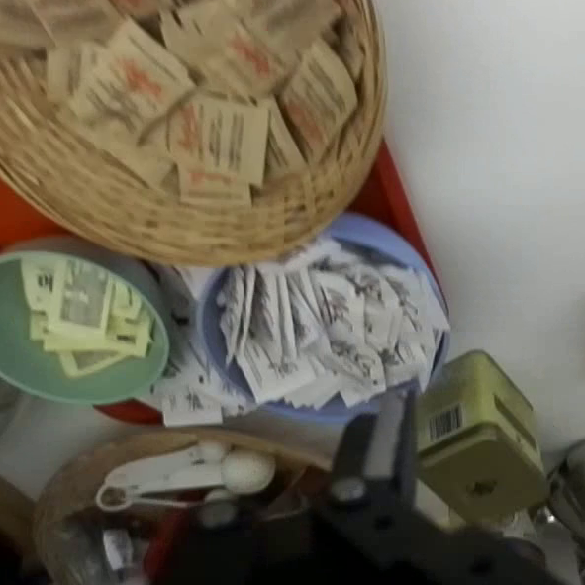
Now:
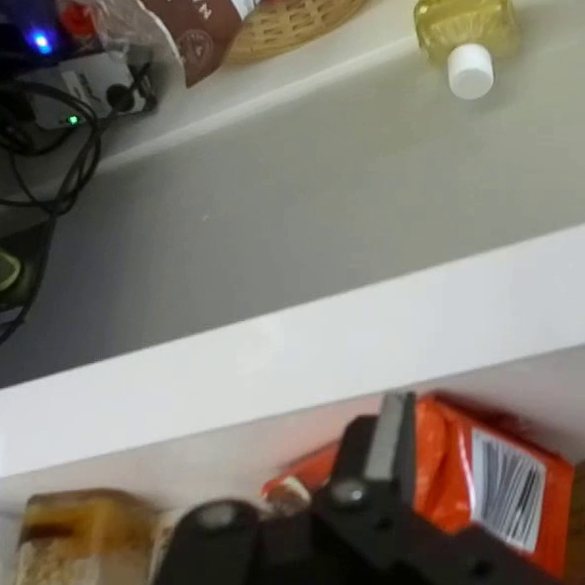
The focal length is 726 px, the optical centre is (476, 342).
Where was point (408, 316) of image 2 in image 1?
out of view
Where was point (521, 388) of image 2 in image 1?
out of view
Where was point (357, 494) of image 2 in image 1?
on the gripper
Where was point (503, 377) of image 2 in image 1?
out of view
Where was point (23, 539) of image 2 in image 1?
out of view
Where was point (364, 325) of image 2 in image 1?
out of view
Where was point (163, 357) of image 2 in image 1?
out of view
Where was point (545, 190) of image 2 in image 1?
out of view
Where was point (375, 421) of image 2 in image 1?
on the gripper
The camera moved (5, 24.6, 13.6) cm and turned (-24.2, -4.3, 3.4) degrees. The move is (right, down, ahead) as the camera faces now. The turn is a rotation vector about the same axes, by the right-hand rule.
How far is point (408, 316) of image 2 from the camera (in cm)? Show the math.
Same point in image 1: out of view, so can't triangulate
Estimated depth ≈ 23.0 cm
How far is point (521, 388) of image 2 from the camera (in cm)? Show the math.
Same point in image 1: out of view, so can't triangulate
Estimated depth ≈ 22.9 cm
